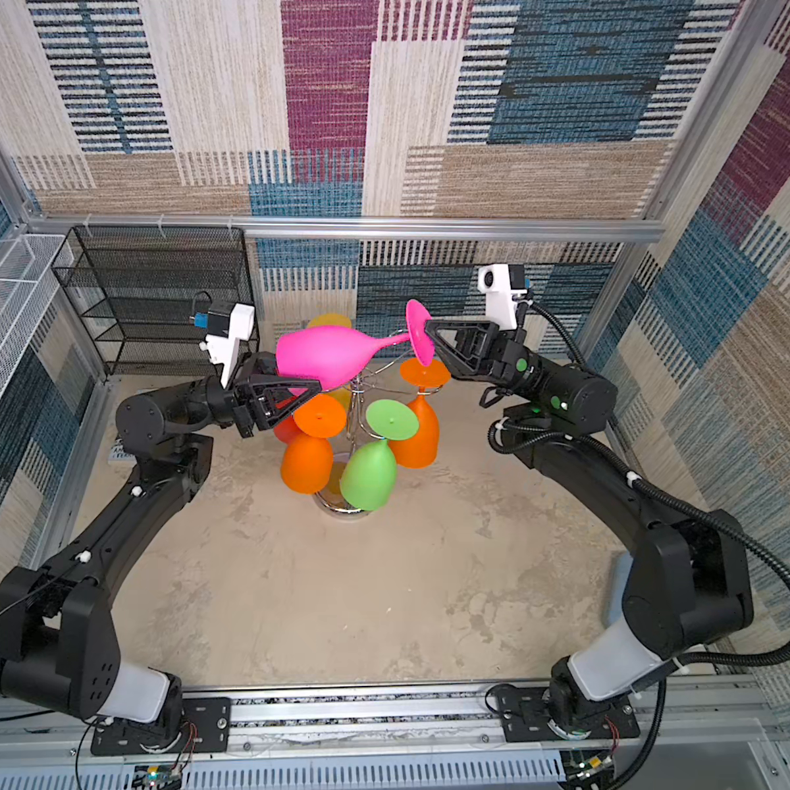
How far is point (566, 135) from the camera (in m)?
0.870
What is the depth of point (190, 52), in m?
0.753
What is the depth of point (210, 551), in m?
0.930
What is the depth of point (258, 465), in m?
1.054
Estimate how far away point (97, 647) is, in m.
0.437
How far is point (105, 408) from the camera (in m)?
1.176
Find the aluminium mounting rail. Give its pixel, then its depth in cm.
(287, 738), 74.1 cm
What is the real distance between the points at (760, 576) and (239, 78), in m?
1.118
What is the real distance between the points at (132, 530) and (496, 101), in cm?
85.0
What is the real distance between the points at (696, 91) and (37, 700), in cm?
122.3
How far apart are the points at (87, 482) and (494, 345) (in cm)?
85.1
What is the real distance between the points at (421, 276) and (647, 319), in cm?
46.5
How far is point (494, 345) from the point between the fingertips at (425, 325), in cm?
8.3
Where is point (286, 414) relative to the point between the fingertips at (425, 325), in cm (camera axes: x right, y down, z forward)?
-16.2, 10.4, -0.8
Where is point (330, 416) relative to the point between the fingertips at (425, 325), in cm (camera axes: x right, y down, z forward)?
-10.9, 10.8, 11.9
